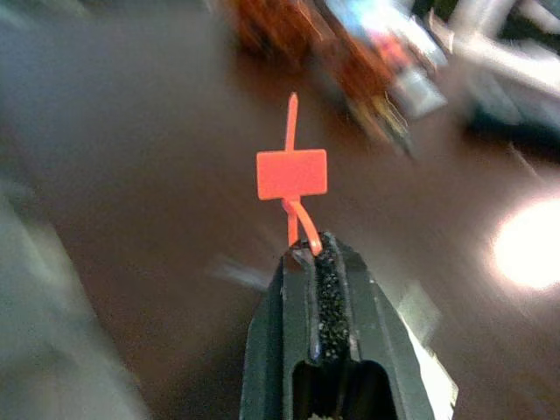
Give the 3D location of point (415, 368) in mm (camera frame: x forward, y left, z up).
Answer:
(67, -26, -31)

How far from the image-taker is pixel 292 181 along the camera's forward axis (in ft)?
0.38

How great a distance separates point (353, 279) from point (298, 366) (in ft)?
0.09

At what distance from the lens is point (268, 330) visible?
7.5cm

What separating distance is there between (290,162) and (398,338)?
0.07 m

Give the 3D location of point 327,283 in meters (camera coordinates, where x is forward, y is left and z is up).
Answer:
(0.082, -0.011, -0.018)

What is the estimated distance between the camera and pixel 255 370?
68 millimetres

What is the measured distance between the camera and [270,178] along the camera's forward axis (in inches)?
4.56

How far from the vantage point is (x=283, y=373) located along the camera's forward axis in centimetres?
6.6

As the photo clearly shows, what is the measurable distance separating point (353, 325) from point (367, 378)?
10 millimetres

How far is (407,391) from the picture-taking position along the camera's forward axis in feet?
0.21

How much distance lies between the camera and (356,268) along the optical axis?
88 millimetres

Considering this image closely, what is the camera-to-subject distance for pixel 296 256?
91 mm

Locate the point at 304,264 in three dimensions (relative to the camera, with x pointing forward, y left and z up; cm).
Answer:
(8.8, -0.6, -1.5)

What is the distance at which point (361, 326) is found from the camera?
7.2 cm
